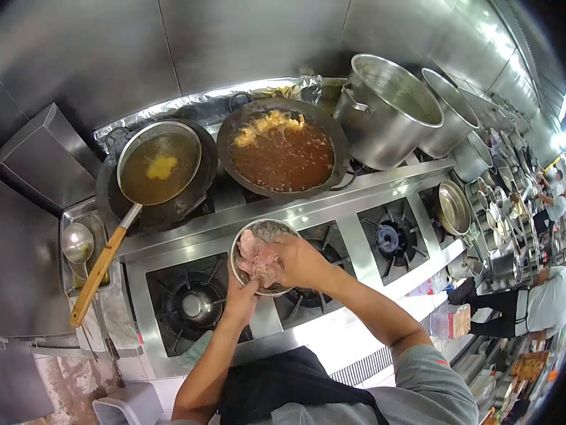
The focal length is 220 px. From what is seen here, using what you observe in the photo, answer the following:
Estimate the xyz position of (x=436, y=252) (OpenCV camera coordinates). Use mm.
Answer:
(733, 176, 826)

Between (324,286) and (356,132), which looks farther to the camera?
(356,132)

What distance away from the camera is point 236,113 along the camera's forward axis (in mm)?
677

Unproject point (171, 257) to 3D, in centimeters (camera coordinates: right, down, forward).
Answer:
(-38.7, 15.5, 67.6)

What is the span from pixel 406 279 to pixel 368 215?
315mm

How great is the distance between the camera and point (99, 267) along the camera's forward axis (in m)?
0.357

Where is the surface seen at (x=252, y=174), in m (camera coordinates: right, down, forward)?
(-0.086, -0.111, 0.616)

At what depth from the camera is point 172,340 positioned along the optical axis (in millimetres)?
557

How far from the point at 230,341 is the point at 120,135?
2.404ft

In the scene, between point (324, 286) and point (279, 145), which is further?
point (279, 145)

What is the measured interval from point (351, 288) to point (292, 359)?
400 millimetres

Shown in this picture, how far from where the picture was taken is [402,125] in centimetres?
59.7

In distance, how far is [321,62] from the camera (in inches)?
28.13

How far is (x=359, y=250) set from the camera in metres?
0.771

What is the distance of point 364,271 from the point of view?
742 millimetres

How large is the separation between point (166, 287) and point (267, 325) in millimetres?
363

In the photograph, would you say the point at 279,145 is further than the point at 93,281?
Yes

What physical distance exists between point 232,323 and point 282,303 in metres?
0.331

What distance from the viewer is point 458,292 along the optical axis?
159.4 centimetres

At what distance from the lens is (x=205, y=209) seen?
62.8cm

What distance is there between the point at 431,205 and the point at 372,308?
82.8 centimetres
